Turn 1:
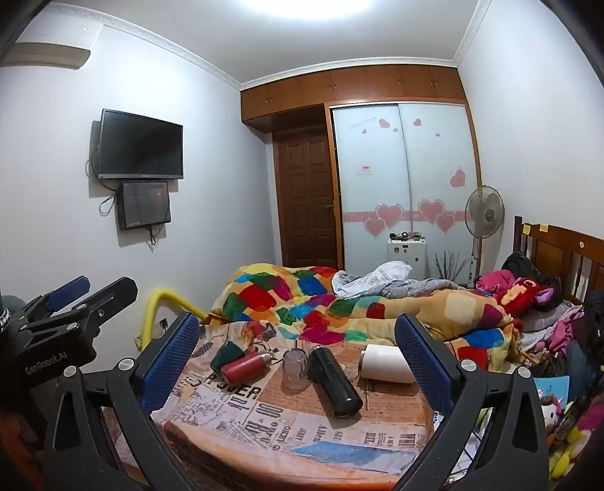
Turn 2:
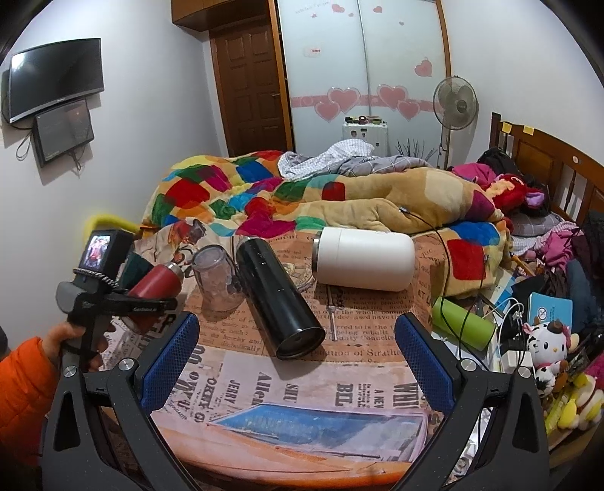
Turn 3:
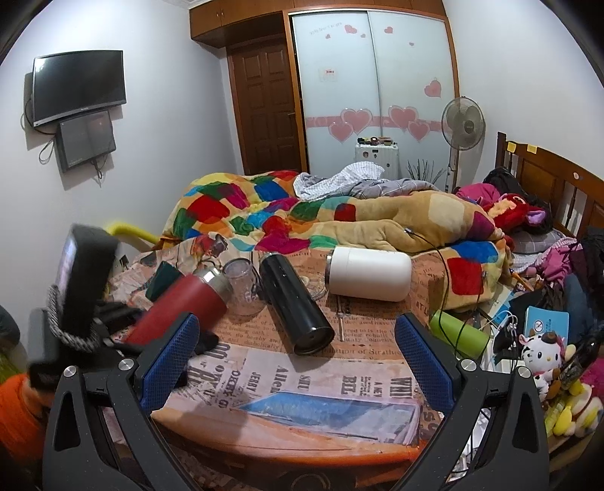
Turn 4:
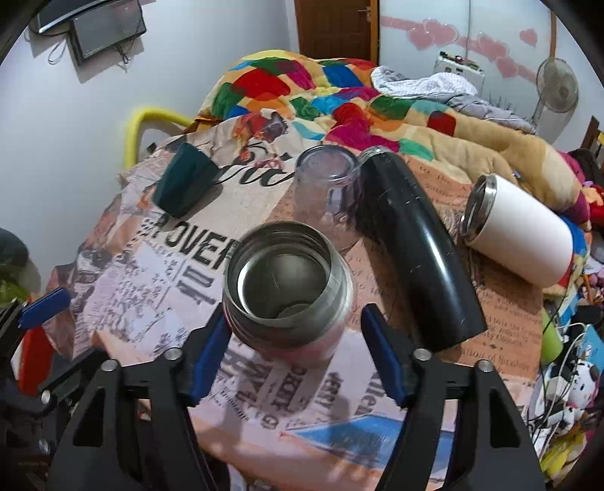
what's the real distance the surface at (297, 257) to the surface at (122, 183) 629 mm
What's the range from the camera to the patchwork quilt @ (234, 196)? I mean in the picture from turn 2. 895 mm
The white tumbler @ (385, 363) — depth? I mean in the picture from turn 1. 433 mm
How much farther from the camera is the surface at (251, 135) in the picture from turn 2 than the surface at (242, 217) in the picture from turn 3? 1671 mm
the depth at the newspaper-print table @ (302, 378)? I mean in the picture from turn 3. 289 mm
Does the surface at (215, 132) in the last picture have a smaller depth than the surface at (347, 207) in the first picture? yep
